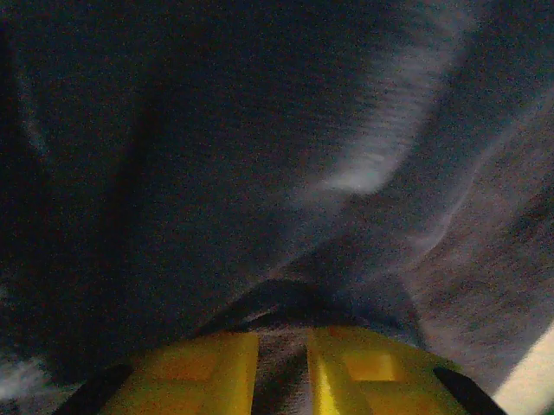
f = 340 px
- what's the real distance point (x=275, y=65) to point (x=205, y=157)
Answer in millimetres.
= 24
- Which of point (x=80, y=243) or point (x=493, y=90) is the shorter distance from the camera?
= point (x=80, y=243)
- Camera-wise, point (x=261, y=36) or point (x=331, y=227), which is closer?
= point (x=261, y=36)
- Point (x=261, y=36) to point (x=493, y=90), how far (millimetres)?
= 77
- Has point (x=205, y=157) got more than 100 millimetres of space between it and the camera?
= no
